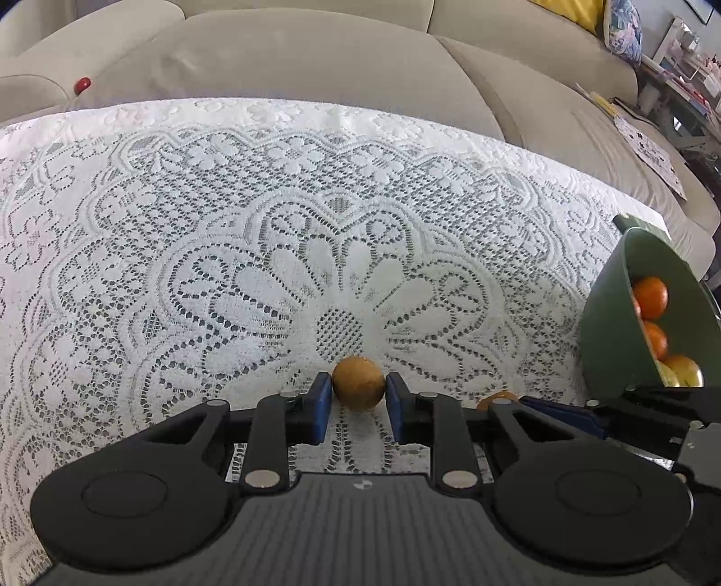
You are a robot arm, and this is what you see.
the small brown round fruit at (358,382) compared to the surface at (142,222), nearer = The small brown round fruit at (358,382).
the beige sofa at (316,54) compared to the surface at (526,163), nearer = The surface at (526,163).
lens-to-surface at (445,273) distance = 9 inches.
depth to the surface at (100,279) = 7 inches.
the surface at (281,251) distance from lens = 8 inches.
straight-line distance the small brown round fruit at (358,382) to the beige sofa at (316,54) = 20 inches.
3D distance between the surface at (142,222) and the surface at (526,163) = 17 inches.
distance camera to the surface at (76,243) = 7 inches.
